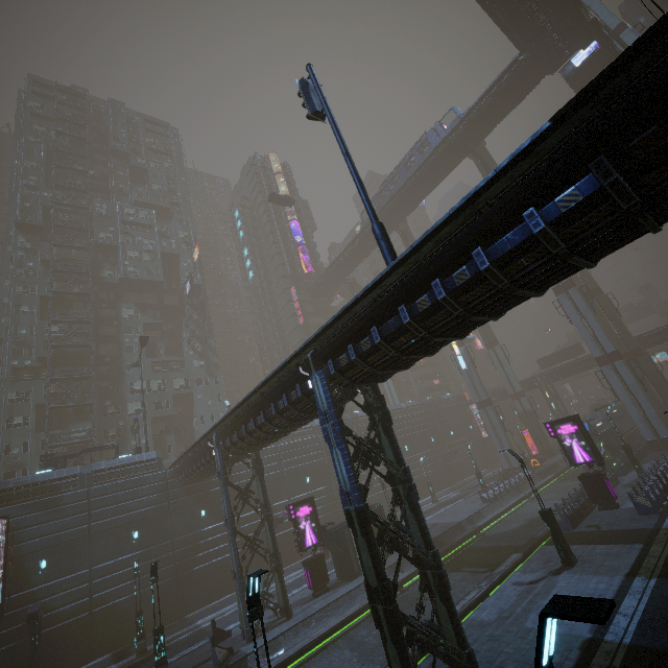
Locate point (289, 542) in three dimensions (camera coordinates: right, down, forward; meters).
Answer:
(-4.71, 22.11, 35.47)

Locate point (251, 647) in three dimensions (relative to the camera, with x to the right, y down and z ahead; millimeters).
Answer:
(-4569, 17270, 18391)

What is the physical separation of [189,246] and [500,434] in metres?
58.0

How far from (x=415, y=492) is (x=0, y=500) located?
105 feet

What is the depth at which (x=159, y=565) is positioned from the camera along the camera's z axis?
94.0 ft

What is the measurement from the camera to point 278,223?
77.4 meters

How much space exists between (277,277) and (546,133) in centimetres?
6733

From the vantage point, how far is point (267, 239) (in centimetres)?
7481

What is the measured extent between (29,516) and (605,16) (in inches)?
2825

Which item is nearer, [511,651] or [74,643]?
[511,651]

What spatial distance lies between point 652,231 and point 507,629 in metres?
14.8

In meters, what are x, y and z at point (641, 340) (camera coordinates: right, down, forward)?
(43.23, 0.95, 46.97)

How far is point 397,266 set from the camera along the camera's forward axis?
9656 mm

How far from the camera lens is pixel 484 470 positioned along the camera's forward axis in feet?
189

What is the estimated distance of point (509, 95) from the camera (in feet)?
131

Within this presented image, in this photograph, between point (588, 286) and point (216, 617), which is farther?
point (588, 286)

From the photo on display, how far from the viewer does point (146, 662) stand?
21.0 m

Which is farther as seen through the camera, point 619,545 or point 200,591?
point 200,591

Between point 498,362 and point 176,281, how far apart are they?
2224 inches

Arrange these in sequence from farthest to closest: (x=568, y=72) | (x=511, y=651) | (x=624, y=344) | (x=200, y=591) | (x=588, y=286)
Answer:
(x=588, y=286) → (x=624, y=344) → (x=568, y=72) → (x=200, y=591) → (x=511, y=651)

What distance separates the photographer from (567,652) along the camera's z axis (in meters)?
10.8

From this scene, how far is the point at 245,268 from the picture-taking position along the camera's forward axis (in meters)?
78.3

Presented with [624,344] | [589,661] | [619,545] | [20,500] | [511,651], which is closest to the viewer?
[589,661]
